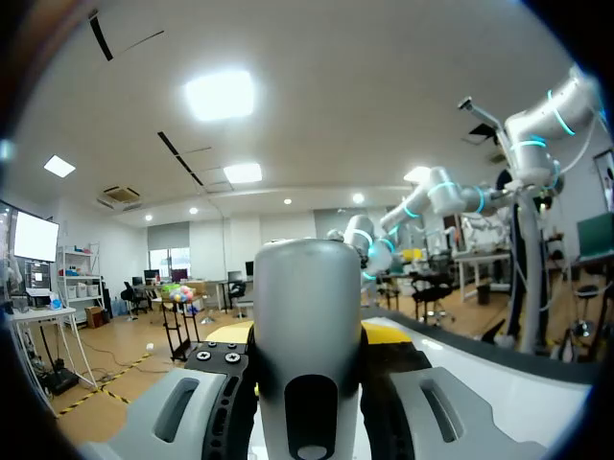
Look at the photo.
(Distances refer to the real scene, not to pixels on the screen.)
* **distance between the spot at [256, 241] and the spot at [149, 327]:** 3.43 m
* **distance between the spot at [425, 117] and the spot at [426, 296]:** 2.31 m
* **distance between the spot at [405, 318] and the spot at [170, 213]:** 5.26 m
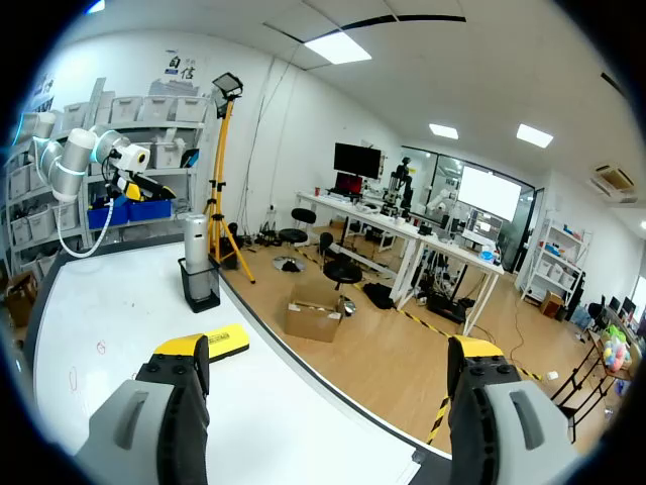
* **distance between the spot at [407, 293] and the spot at [358, 104]:** 3.66 m
* **distance between the spot at [347, 407] and the spot at [308, 136]:** 3.42 m
* **distance between the spot at [270, 269] and the spot at [286, 112]:** 2.17 m
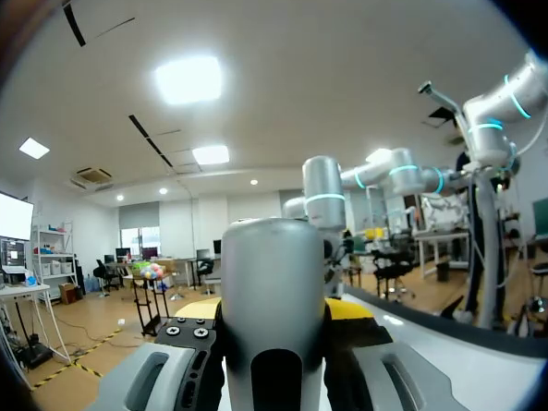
* **distance between the spot at [285, 94] and the spot at [151, 135]:** 1.92 m
* **distance between the spot at [299, 161] and the spot at [322, 98]:** 2.04 m
* **distance between the spot at [132, 301] and the spot at [115, 274]:** 1.78 m
